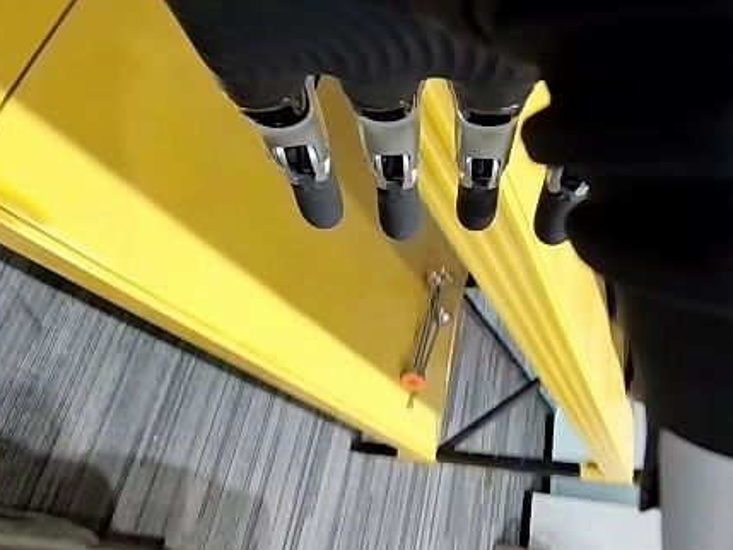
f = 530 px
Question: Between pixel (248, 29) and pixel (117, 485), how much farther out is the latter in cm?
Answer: 54.5

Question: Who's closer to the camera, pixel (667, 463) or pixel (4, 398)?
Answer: pixel (667, 463)

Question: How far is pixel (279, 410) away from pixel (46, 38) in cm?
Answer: 56.8

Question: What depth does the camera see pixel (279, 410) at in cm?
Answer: 86.1

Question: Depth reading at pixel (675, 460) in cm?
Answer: 6.2

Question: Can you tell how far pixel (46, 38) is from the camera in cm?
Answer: 46.3

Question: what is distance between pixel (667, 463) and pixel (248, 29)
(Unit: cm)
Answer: 8.7

